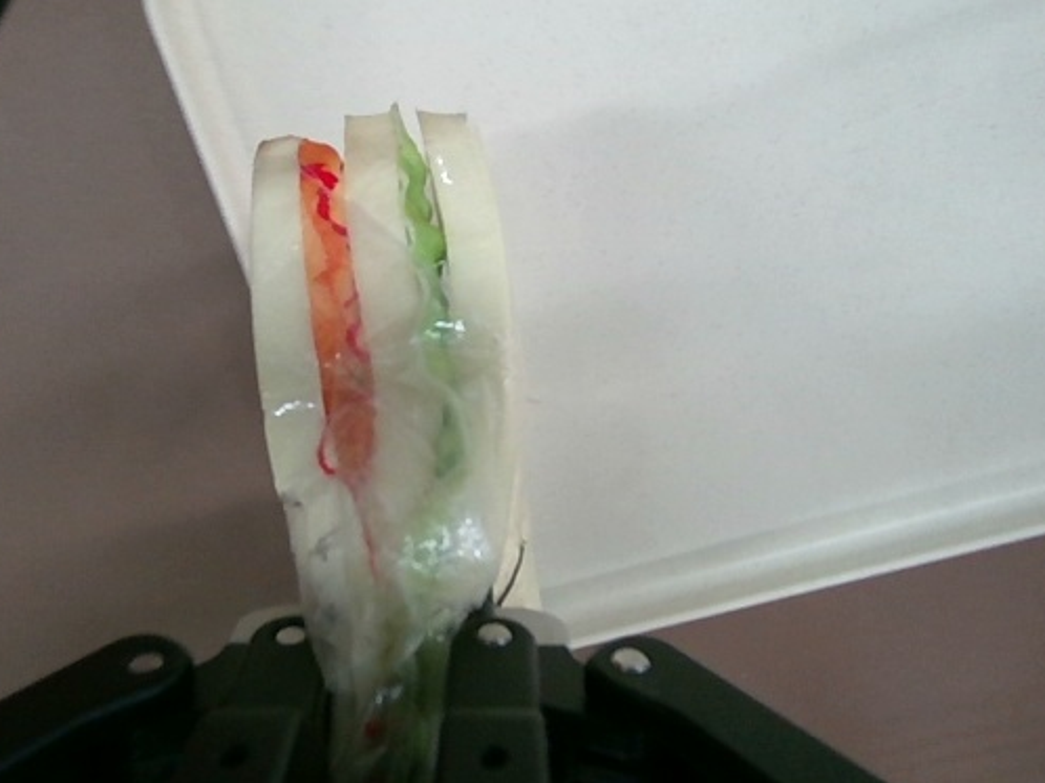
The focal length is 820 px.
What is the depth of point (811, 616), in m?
0.282
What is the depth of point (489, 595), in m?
0.128
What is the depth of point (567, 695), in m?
0.109
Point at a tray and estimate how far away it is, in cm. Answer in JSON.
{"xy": [808, 175], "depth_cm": 24.6}
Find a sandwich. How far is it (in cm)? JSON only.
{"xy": [385, 469], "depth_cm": 13.3}
